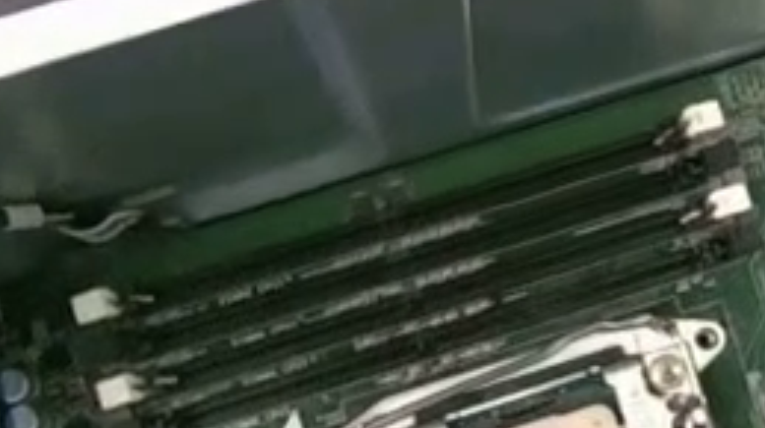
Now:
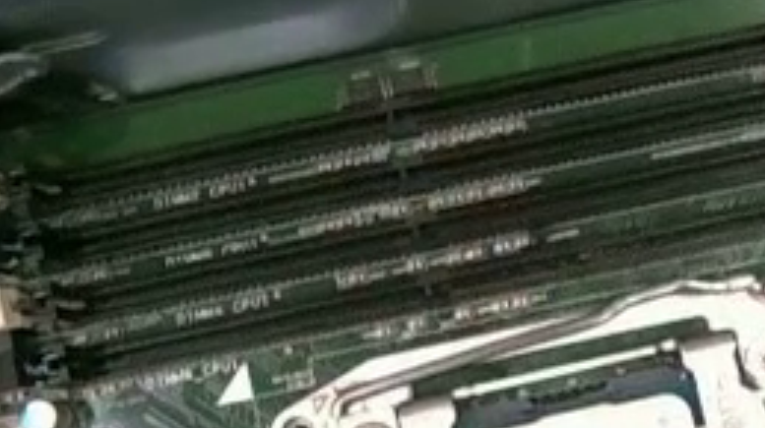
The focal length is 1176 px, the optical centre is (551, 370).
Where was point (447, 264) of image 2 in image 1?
[433, 325]
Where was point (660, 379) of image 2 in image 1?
[591, 393]
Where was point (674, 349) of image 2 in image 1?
[599, 372]
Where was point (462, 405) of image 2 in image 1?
[452, 426]
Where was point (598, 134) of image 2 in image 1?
[531, 223]
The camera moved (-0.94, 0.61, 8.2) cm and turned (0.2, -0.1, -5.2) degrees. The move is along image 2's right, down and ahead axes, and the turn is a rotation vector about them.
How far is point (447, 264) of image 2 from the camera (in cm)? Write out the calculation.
Same point in image 1: (433, 325)
Lens distortion: small
Without the rotation = (433, 325) rotated by (-0.2, 0.1, 5.2) degrees = (439, 319)
Disparity in y = 319 − 264 = 55 px
Pixels from centre = 319 − 370 = -51 px
Depth = (focal length × move down − pixels from centre × move ahead) ÷ disparity = (1176 × 0.61 − (-51) × 8.2) ÷ 55 = (717.36 − (-418.2)) ÷ 55 = 1135.56 ÷ 55 = 20.6 cm
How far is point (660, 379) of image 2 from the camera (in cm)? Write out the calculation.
Same point in image 1: (591, 393)
Lens distortion: small
Without the rotation = (591, 393) rotated by (-0.2, 0.1, 5.2) degrees = (591, 401)
Disparity in x = 591 − 660 = -69 px
Pixels from centre = 591 − 551 = 40 px
Depth = (focal length × move right − pixels from centre × move ahead) ÷ disparity = (1176 × (-0.94) − 40 × 8.2) ÷ (-69) = (-1105.44 − 328) ÷ (-69) = -1433.44 ÷ (-69) = 20.8 cm
